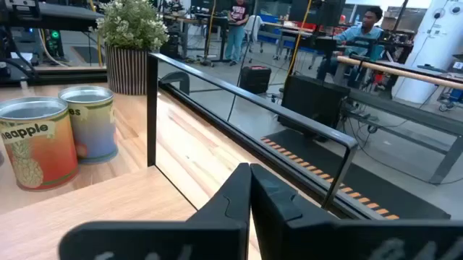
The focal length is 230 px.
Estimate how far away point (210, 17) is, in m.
4.587
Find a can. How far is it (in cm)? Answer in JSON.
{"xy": [36, 130], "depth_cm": 24.4}
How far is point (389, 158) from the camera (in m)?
2.382
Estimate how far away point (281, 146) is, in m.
2.257
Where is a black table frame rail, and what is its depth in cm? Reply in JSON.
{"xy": [351, 208], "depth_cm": 34.1}
